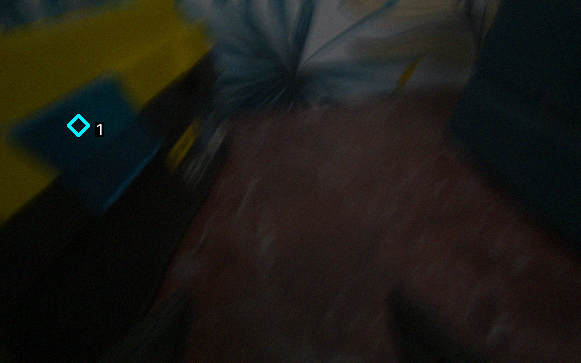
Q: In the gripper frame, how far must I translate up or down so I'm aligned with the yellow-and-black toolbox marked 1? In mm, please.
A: 62 up
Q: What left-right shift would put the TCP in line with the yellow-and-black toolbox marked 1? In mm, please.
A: 121 left
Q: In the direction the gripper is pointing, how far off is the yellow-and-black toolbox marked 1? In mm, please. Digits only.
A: 54
